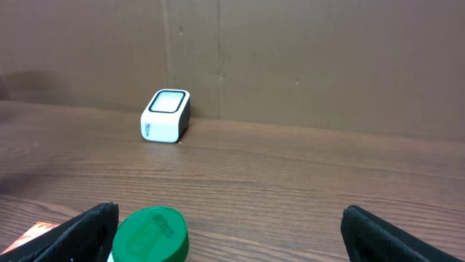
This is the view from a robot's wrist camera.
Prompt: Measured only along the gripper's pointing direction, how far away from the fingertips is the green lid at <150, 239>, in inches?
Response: 2.9 in

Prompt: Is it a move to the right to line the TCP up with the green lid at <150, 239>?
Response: no

